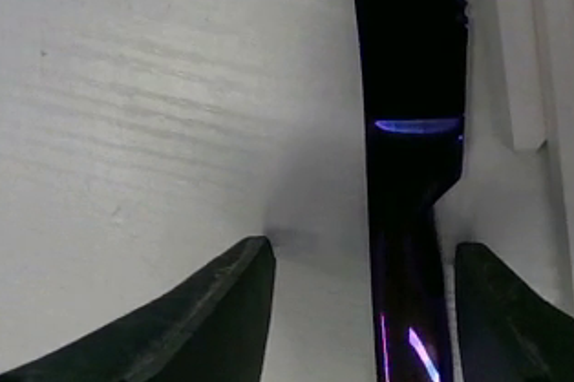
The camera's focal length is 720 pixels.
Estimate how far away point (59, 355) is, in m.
0.086
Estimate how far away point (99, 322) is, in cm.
16.5
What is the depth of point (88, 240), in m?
0.155
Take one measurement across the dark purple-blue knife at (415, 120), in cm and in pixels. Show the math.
Physical size ≈ 1.8 cm
Endpoints: (366, 124), (462, 118)
Size in the image = √((462 - 366)² + (124 - 118)²) = 96 px
